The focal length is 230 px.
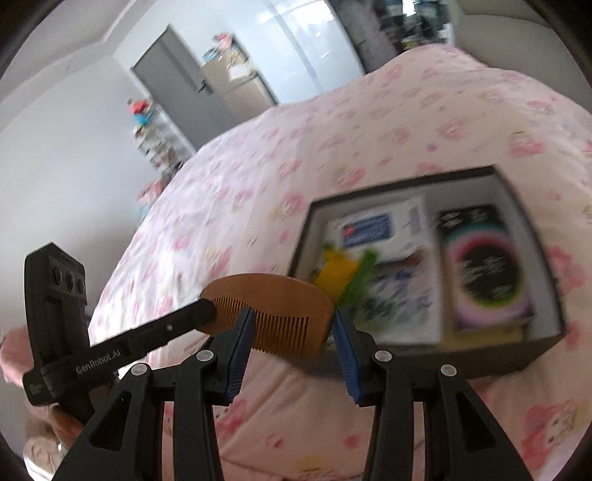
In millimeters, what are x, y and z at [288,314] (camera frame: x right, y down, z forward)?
(-2, 33, 121)

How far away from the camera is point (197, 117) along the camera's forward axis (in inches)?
91.69

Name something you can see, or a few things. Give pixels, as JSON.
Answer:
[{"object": "open box", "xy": [510, 356]}]

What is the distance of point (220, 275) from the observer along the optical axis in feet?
1.546

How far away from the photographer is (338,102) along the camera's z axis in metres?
0.808

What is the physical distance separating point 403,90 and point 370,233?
70.8 cm

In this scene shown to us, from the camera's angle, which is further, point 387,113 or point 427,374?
point 387,113

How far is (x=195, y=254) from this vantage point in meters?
0.569

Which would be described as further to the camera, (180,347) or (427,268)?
(180,347)

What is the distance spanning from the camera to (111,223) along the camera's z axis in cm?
182.1

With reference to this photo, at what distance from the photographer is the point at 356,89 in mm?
806

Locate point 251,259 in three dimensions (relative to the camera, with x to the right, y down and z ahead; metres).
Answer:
(-0.084, 0.012, 0.456)

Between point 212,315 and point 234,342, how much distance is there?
0.075 m

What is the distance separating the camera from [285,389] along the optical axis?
266mm

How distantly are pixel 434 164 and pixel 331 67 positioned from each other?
1.593 meters

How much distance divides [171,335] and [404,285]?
246mm

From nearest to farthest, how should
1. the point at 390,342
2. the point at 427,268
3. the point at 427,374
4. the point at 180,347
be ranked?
the point at 427,374 < the point at 390,342 < the point at 427,268 < the point at 180,347

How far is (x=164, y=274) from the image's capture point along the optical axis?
0.580 metres
